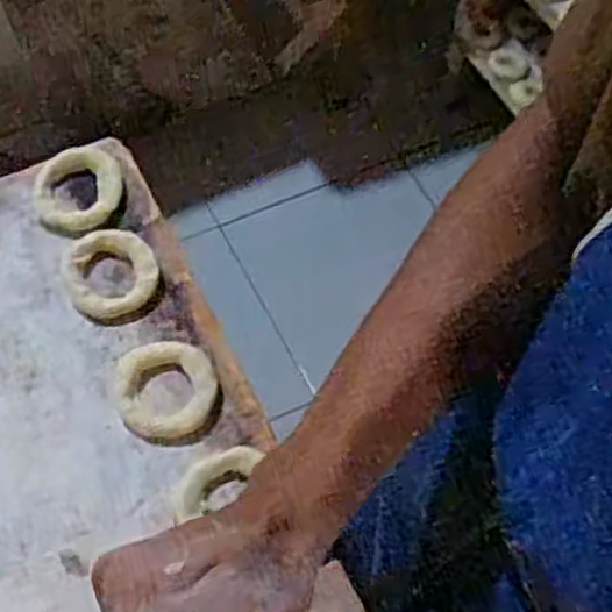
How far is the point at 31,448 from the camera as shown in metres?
0.504

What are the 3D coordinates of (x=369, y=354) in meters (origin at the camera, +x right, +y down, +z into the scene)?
(0.028, 0.022, 0.421)

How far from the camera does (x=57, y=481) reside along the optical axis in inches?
19.58

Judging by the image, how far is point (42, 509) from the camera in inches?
19.24

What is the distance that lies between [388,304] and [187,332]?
15.6 centimetres

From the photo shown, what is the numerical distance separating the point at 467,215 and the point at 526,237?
3.1 cm

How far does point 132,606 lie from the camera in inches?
12.58

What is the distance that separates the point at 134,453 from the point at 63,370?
0.069m

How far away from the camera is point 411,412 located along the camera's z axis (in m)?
0.407

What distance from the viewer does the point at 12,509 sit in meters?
0.487

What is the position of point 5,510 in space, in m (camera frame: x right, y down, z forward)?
(-0.172, 0.118, 0.487)

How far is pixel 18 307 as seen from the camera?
542mm

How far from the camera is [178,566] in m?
0.334

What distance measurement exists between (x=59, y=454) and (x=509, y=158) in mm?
295

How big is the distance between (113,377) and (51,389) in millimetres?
39

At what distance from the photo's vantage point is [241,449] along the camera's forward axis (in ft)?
1.655

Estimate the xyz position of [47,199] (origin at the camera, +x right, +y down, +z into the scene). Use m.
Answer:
(-0.174, -0.071, 0.569)
